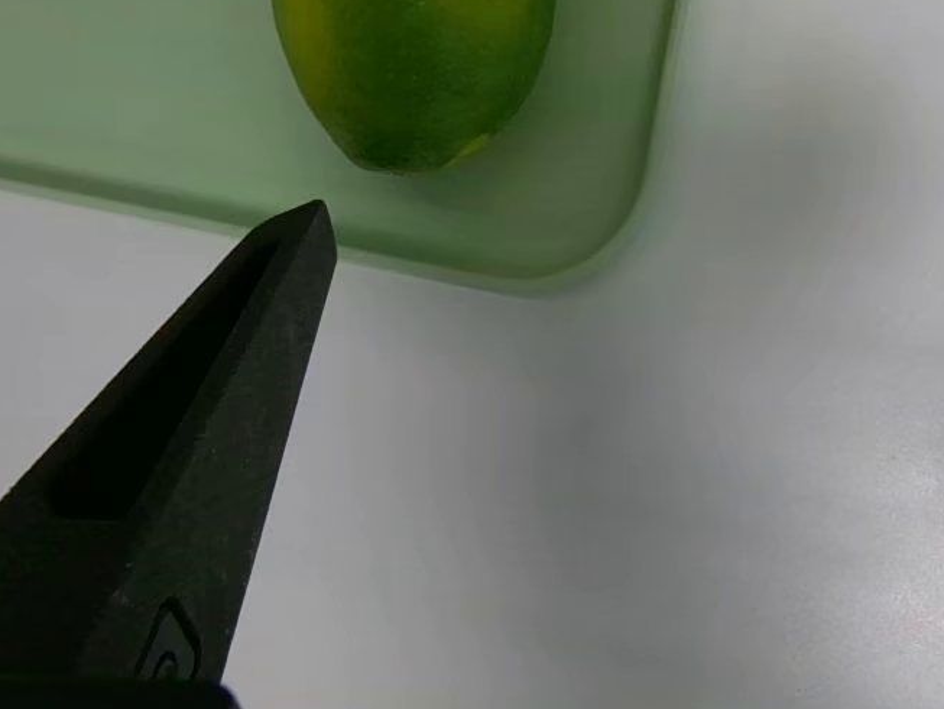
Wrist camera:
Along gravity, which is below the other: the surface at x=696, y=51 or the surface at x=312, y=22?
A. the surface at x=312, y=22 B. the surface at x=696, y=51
B

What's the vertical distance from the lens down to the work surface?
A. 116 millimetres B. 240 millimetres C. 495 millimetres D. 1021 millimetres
B

